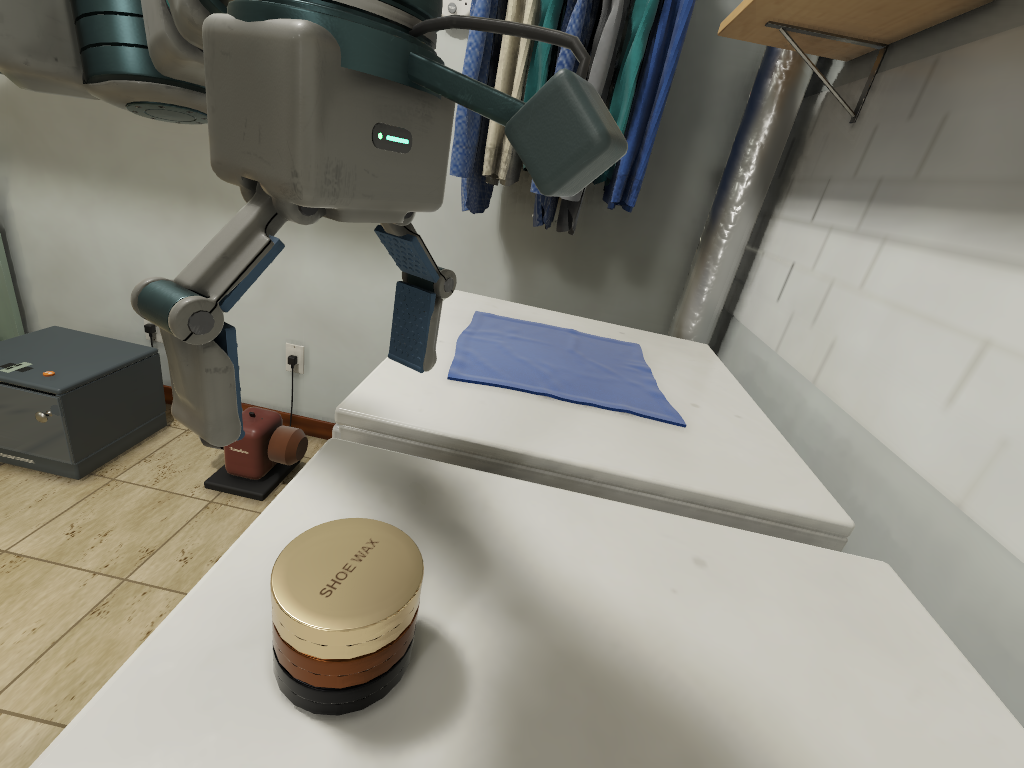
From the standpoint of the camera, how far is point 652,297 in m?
1.568

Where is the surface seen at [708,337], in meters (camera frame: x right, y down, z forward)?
(0.466, -0.110, 1.142)

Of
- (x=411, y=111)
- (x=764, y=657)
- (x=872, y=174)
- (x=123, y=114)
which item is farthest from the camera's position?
(x=123, y=114)

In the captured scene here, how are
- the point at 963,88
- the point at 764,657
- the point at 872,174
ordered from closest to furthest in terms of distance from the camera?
1. the point at 764,657
2. the point at 963,88
3. the point at 872,174

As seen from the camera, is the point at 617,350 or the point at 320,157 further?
the point at 617,350

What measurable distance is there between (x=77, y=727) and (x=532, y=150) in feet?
1.041

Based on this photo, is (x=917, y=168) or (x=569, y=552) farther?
(x=917, y=168)

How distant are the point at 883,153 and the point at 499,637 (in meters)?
0.852

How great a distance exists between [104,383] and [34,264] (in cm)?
71.4

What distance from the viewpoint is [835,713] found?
0.303 metres

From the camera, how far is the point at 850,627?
371 millimetres

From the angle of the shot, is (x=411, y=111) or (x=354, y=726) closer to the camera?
(x=411, y=111)

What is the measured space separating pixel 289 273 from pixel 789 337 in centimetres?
153.6

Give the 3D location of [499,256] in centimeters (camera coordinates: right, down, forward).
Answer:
(-4.1, -41.6, 157.0)

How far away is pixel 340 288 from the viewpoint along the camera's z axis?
167.2 centimetres

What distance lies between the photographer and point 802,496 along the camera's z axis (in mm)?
537

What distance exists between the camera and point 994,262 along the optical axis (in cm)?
49.5

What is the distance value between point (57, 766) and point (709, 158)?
1634 mm

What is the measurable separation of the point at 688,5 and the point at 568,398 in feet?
2.449

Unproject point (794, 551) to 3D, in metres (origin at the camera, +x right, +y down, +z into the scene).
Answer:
(0.261, 0.155, 0.444)

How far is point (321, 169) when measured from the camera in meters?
0.148

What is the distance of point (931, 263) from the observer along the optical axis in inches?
22.68

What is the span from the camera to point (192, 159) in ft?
5.098
